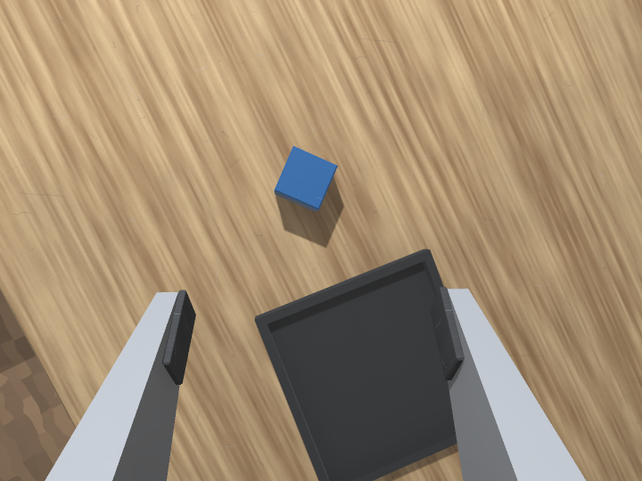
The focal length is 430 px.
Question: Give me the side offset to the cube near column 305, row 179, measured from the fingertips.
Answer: 0.4 cm left, approximately.

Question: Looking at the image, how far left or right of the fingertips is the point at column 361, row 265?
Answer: 2.9 cm right, more or less.

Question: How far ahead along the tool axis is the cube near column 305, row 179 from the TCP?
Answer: 10.2 cm.

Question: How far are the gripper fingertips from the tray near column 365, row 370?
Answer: roughly 14.1 cm

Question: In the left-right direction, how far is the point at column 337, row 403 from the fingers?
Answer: Best guess: 1.3 cm right.

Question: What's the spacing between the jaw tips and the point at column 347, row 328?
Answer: 12.9 cm.

